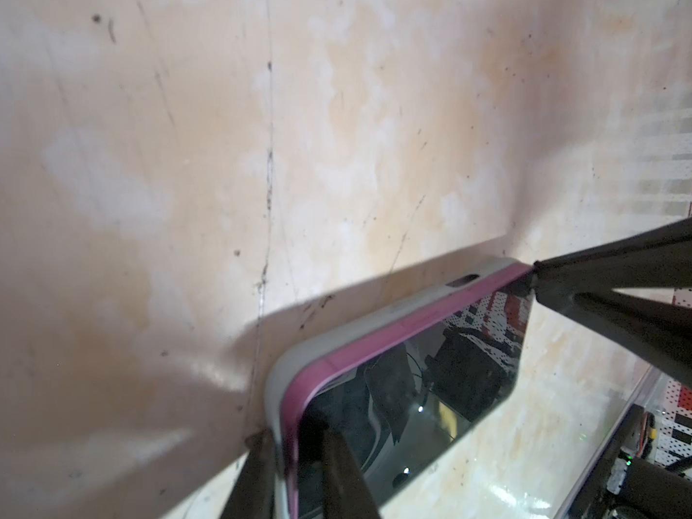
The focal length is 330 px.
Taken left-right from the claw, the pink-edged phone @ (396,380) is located 34 mm right.
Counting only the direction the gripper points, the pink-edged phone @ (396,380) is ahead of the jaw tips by 20 mm.
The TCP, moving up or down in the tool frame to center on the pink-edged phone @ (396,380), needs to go 6 mm up.
